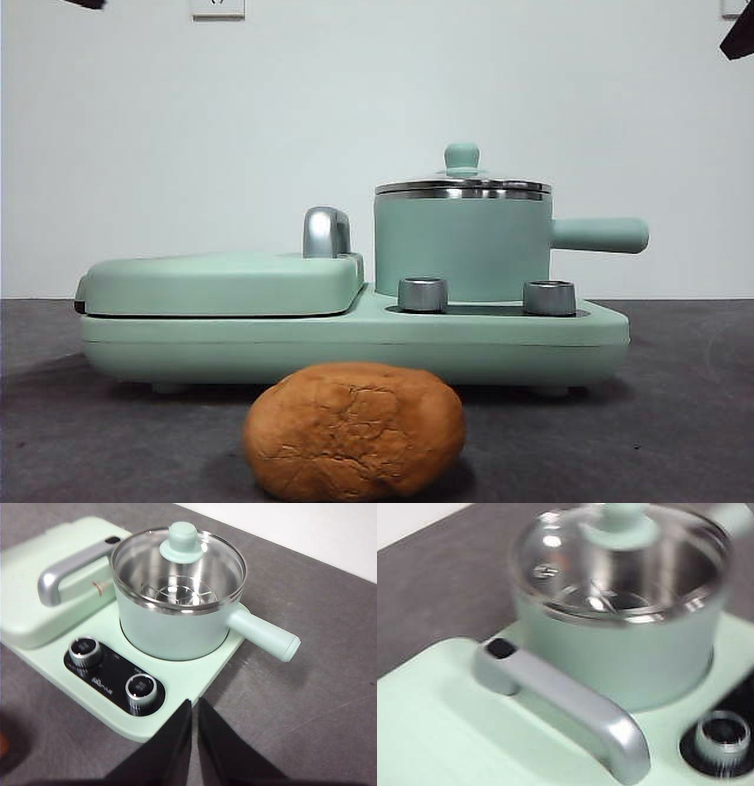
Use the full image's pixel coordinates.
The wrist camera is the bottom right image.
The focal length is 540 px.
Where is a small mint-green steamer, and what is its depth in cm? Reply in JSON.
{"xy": [622, 633], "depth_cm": 34.7}
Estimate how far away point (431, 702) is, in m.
0.389
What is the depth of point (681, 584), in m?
0.410
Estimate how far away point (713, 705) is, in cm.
39.2
